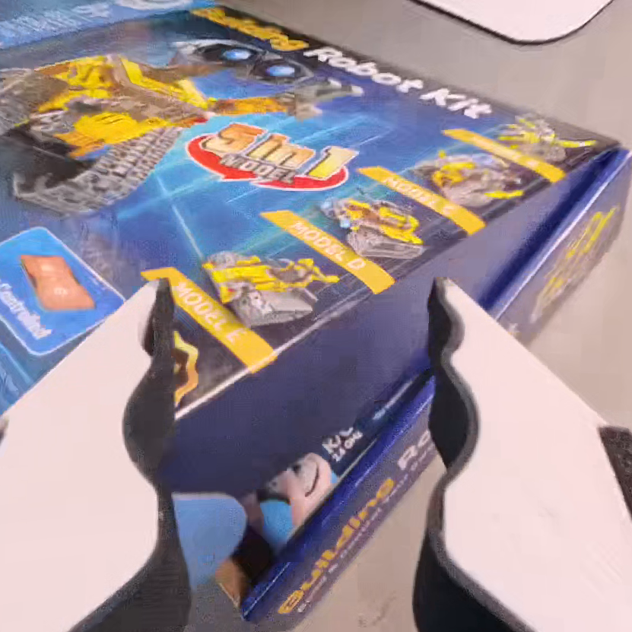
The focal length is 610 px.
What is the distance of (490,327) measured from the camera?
11.6cm

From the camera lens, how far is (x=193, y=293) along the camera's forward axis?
6.47 inches

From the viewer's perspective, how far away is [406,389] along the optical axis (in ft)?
0.71

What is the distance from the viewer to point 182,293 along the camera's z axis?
164 millimetres

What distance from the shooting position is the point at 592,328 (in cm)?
26.7

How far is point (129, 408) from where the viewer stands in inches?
3.66

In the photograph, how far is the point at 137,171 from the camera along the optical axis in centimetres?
21.5
